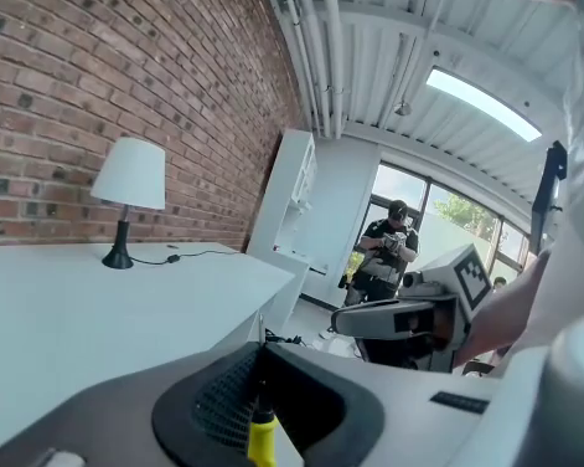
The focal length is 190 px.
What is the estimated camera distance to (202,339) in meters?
0.31

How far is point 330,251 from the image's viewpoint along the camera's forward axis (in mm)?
2898

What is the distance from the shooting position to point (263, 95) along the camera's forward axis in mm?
1294

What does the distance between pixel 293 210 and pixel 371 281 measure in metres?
1.20

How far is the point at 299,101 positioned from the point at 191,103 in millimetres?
1731

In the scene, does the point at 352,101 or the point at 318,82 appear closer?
the point at 318,82

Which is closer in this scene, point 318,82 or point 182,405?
point 182,405

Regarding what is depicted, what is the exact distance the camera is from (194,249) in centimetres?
89.7

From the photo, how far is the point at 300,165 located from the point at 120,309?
1705 millimetres

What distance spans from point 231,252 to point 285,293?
79.2 cm

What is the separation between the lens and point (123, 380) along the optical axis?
0.134ft

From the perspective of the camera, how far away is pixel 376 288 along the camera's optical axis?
70.32 inches

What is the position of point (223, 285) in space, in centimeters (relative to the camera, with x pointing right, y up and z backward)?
(-23.6, -18.0, -60.9)

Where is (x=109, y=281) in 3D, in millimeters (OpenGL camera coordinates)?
(-451, -113, -325)

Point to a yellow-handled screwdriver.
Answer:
(263, 458)

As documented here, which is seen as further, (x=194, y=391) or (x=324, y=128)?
(x=324, y=128)

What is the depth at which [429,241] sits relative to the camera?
9.613ft

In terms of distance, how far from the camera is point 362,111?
2.53 metres
